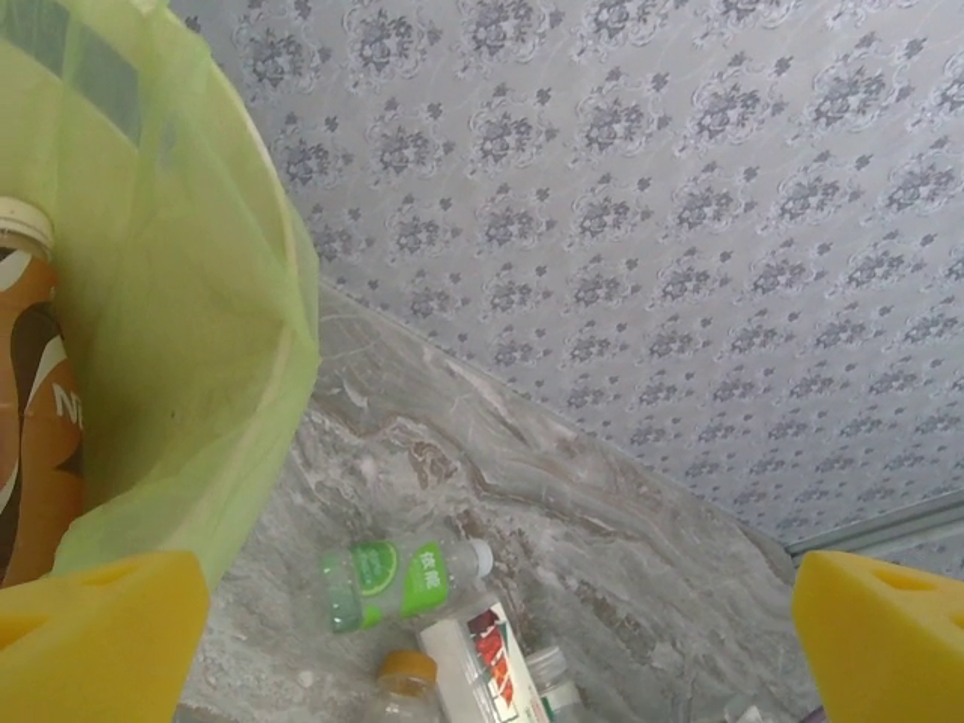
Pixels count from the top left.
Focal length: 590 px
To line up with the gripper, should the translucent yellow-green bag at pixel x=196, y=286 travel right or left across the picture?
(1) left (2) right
2
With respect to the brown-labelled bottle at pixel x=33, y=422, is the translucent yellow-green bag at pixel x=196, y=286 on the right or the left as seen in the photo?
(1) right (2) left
1
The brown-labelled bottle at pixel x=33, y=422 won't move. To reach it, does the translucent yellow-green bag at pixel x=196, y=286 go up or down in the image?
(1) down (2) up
1
